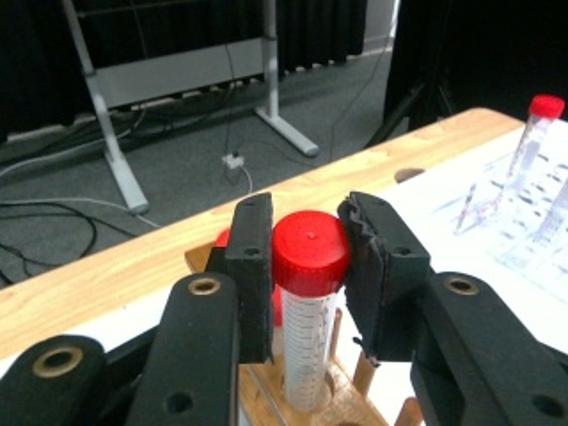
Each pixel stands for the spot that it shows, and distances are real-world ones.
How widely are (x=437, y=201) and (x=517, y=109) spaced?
97.0 cm

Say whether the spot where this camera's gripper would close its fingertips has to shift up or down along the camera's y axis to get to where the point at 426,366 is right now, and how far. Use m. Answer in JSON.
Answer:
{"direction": "down", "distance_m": 0.022}

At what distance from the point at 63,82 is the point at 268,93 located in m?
0.96

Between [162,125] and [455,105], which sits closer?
[455,105]

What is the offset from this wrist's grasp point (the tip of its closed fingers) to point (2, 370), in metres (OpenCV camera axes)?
(-0.203, 0.102, 0.147)

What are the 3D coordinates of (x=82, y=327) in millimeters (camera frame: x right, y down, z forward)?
(-153, 87, 288)

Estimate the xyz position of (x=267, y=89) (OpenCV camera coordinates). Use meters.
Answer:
(-0.078, -0.566, 1.770)

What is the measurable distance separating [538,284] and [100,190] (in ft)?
4.85

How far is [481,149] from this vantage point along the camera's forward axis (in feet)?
1.60

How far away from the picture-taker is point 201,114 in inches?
77.28

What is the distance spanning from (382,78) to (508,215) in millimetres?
2184

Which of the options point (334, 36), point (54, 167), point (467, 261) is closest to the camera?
point (467, 261)

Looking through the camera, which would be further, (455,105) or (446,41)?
(455,105)

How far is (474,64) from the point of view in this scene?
4.221ft

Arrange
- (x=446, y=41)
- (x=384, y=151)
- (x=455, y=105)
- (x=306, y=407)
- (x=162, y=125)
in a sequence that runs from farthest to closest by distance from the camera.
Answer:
(x=162, y=125)
(x=455, y=105)
(x=446, y=41)
(x=384, y=151)
(x=306, y=407)

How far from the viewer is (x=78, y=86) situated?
180.4cm

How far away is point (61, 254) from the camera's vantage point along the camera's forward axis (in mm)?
1202

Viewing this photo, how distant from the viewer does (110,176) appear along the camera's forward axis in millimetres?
1539

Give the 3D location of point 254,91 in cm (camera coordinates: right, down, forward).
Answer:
(-16.9, -69.8, 221.2)

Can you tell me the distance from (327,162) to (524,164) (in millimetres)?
1282

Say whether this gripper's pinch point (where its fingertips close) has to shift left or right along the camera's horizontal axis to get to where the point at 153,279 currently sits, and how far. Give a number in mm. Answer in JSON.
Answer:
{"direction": "left", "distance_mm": 126}

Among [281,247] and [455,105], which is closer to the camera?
[281,247]

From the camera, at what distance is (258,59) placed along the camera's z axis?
5.564 feet

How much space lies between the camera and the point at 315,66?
2451mm

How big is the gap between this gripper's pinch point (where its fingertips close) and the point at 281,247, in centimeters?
3.1

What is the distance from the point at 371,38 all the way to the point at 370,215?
2.83 metres

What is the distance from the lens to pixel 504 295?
0.31 meters
